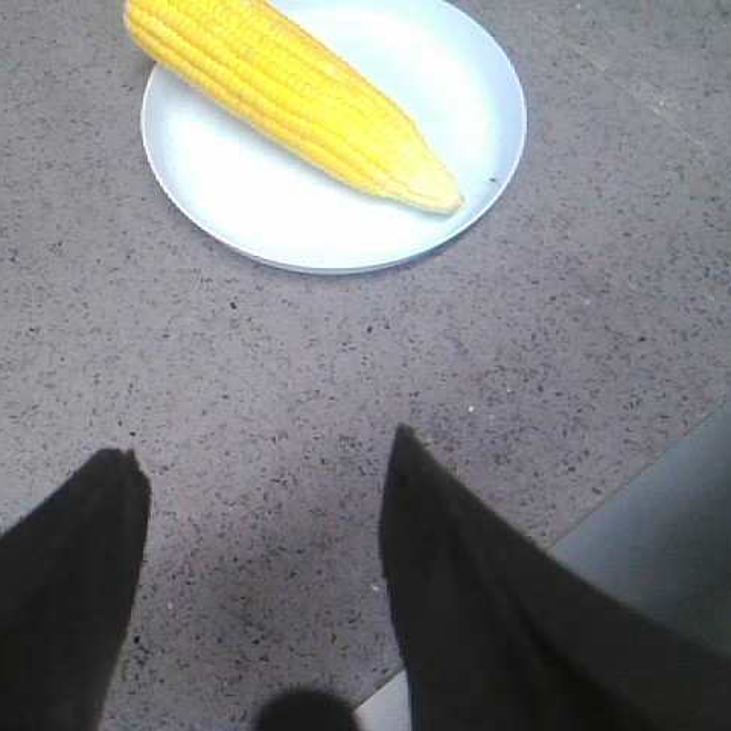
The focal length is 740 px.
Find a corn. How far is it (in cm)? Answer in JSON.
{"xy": [285, 95], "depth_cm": 33.0}
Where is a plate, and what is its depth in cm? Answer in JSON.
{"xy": [264, 215], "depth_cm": 35.0}
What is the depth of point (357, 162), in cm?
33.2
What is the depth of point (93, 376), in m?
0.32
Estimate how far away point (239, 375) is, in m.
0.32
